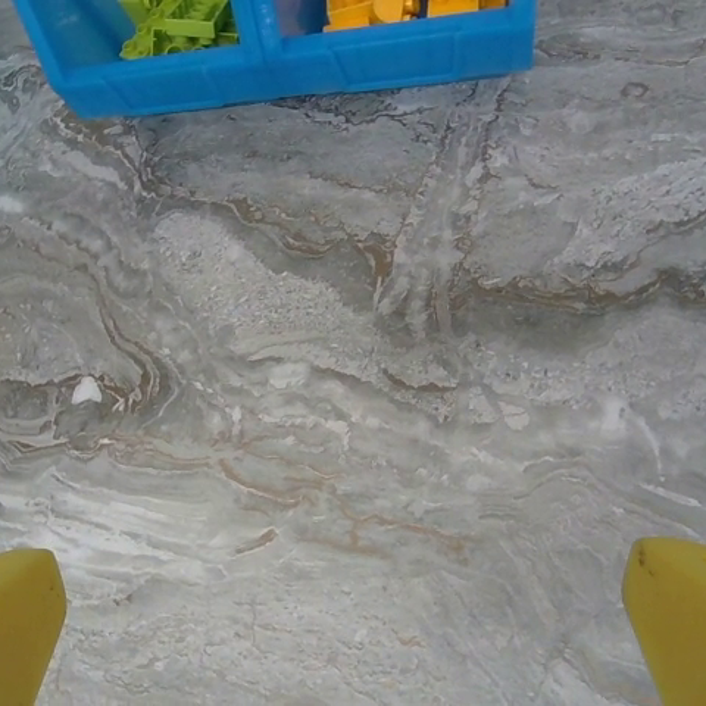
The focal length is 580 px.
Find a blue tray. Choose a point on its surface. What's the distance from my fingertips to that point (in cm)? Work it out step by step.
Where the fingertips would meet: at (343, 571), depth ≈ 9.3 cm
Blue tray: at (284, 58), depth ≈ 33.6 cm
Ahead = object depth - fingertip depth = 33.6 - 9.3 = 24.3 cm
Right of the fingertips ≈ -3.2 cm
Down from the fingertips ≈ -20.9 cm
Straight-line distance = √(ahead² + right² + down²) = √(24.3² + (-3.2)² + (-20.9)²) = 32.2 cm
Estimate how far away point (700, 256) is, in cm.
29.2
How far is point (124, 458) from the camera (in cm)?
33.7
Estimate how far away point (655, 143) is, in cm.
31.8
